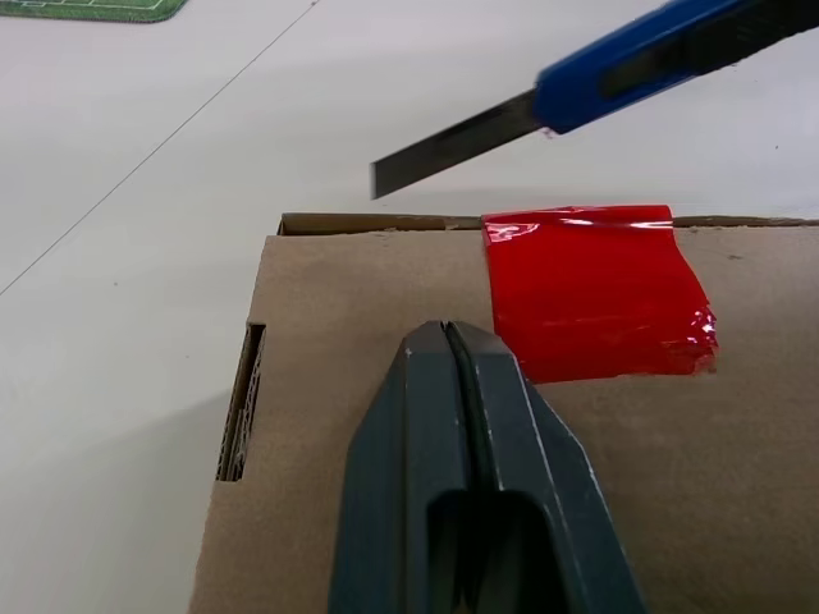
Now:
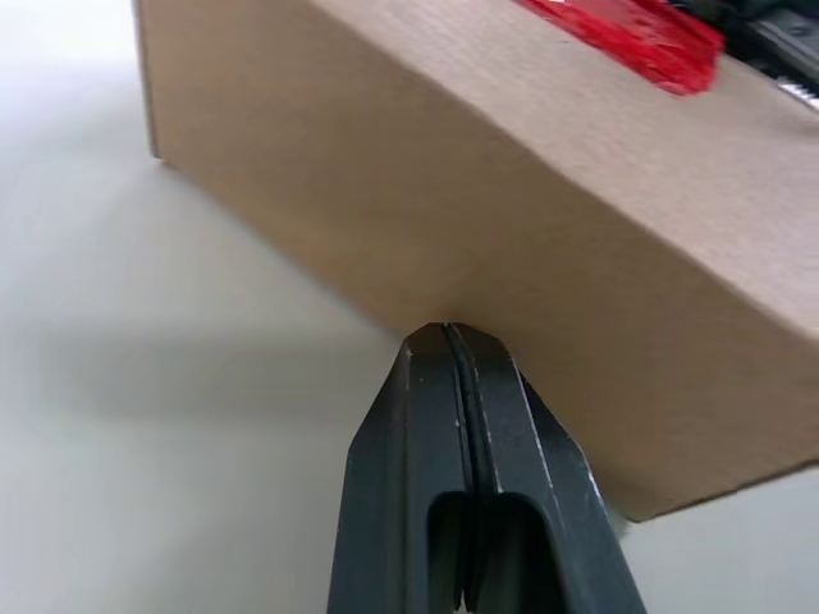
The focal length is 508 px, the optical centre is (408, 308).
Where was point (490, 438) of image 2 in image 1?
on the gripper
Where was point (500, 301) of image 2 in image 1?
out of view
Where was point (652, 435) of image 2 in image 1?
out of view
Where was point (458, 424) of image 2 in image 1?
on the gripper
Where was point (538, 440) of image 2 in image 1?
on the gripper
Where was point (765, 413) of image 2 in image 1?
out of view
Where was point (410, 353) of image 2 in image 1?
on the gripper
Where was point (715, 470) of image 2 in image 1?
out of view
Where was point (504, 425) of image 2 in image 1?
on the gripper
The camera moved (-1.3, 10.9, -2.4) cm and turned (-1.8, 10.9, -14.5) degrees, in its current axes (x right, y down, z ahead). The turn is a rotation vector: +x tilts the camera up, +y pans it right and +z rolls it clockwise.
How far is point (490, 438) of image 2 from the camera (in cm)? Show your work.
Same point in image 1: it moves with the camera, so can't triangulate
Depth by eye ~ 6.0 cm
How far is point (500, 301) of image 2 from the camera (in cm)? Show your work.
Same point in image 1: out of view, so can't triangulate
Depth by eye ~ 8.3 cm
